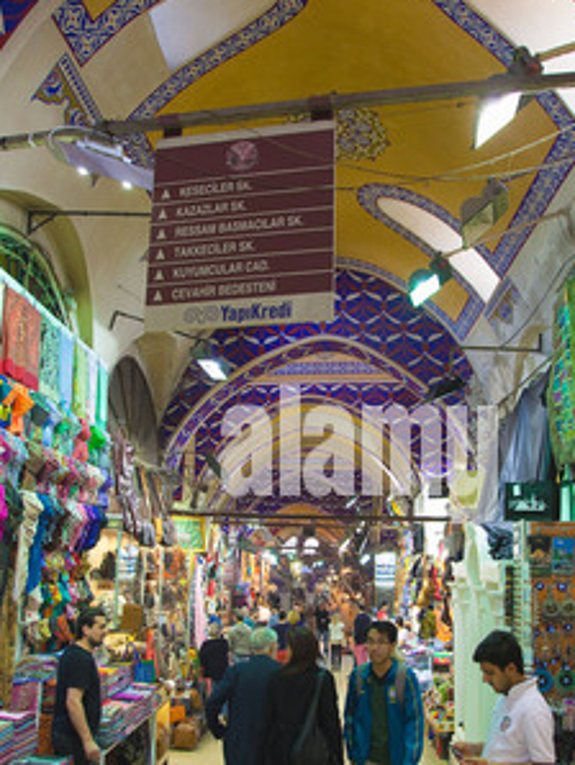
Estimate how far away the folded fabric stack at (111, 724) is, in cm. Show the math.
Edge pixels: (117, 697), (109, 748)
Physical span ≈ 31.9 cm
Apparent span = √((117 - 109)² + (748 - 697)²) = 52 px
Focal length ≈ 810 px
Distance = focal length · physical span / apparent span = 810 · 31.9 / 52 = 496.9 cm
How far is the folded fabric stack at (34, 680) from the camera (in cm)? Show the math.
Edge pixels: (38, 653), (38, 714)
Physical span ≈ 34.4 cm
Apparent span = 714 - 653 = 61 px
Distance = focal length · physical span / apparent span = 810 · 34.4 / 61 = 456.8 cm
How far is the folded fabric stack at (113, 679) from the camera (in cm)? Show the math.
Edge pixels: (112, 664), (112, 699)
Physical span ≈ 24.8 cm
Apparent span = 699 - 664 = 35 px
Distance = focal length · physical span / apparent span = 810 · 24.8 / 35 = 573.9 cm
